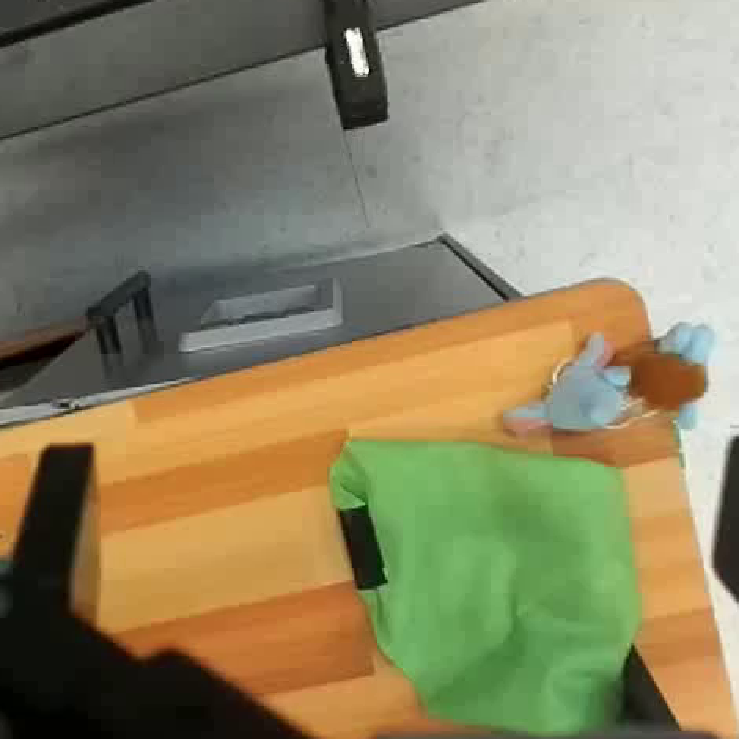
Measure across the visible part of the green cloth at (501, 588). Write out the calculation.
True size ≈ 13.7 cm
Edge pixels: (384, 585), (637, 593)
Apparent size = √((637 - 384)² + (593 - 585)²) = 253 px
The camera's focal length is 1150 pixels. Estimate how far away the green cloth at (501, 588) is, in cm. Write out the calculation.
Depth = focal length · true size / apparent size = 1150 · 13.7 / 253 = 62.3 cm
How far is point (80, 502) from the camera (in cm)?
13.5
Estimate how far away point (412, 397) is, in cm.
64.0
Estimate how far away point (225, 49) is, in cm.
47.9
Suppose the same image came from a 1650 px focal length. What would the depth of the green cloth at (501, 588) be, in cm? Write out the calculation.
Depth = focal length · true size / apparent size = 1650 · 13.7 / 253 = 89.3 cm
